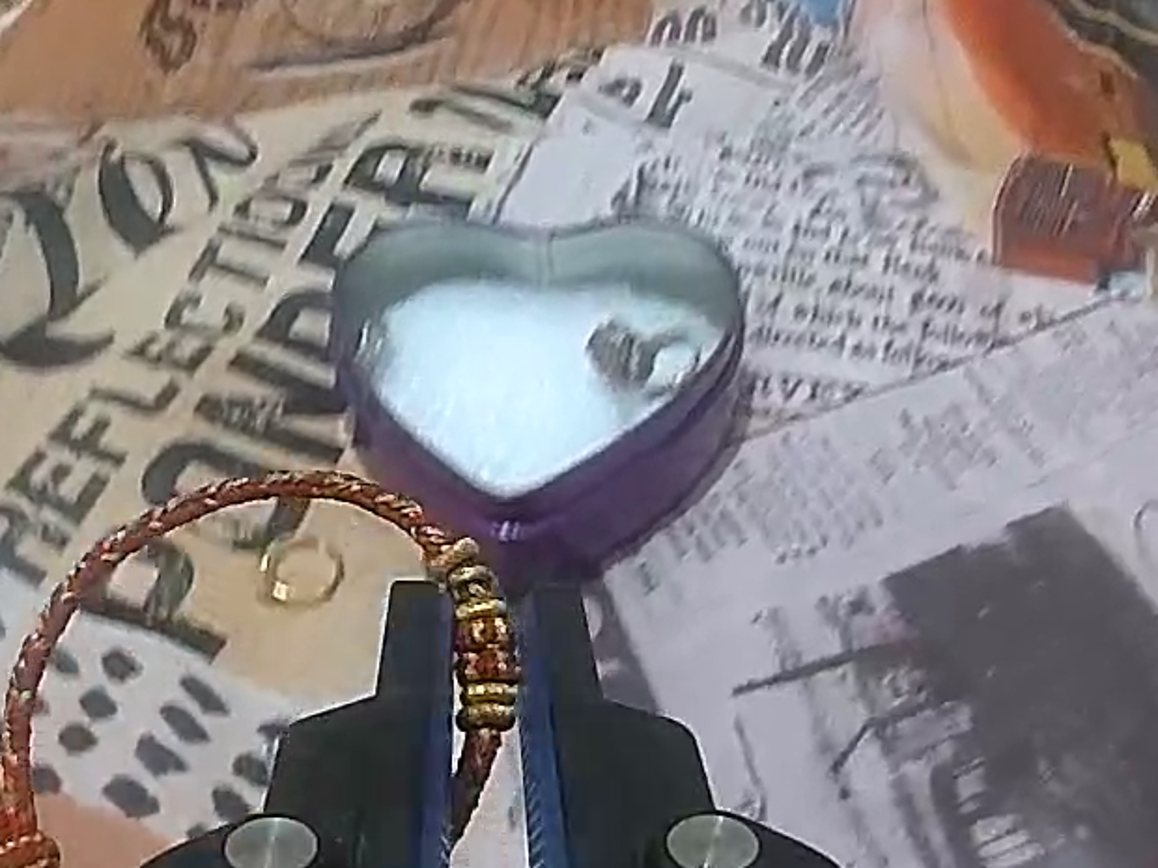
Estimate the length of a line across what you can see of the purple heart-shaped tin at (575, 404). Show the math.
Real size ~ 8.9 cm
Edges: (348, 404), (738, 404)
Size in pixels = 738 - 348 = 390 px
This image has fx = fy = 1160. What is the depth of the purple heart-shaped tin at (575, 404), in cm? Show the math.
Depth = focal length * real size / size in pixels = 1160 * 8.9 / 390 = 26.5 cm
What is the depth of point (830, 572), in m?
0.242
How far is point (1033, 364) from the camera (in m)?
0.284
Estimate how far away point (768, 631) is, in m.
0.231
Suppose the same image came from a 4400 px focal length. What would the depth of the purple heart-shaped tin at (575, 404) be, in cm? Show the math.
Depth = focal length * real size / size in pixels = 4400 * 8.9 / 390 = 100.4 cm
